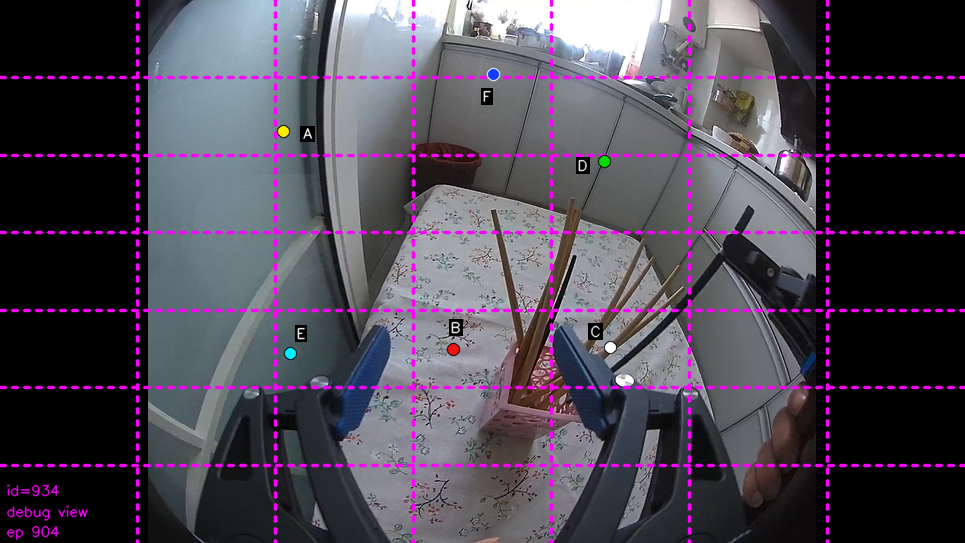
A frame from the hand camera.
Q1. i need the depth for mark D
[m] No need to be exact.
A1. 0.99

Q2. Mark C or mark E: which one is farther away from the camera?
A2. mark E

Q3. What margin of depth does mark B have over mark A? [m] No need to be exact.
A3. 0.16

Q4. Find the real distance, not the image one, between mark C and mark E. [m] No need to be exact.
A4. 0.33

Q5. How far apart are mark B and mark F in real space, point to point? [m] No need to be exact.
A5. 1.01

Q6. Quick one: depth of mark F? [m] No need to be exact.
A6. 0.82

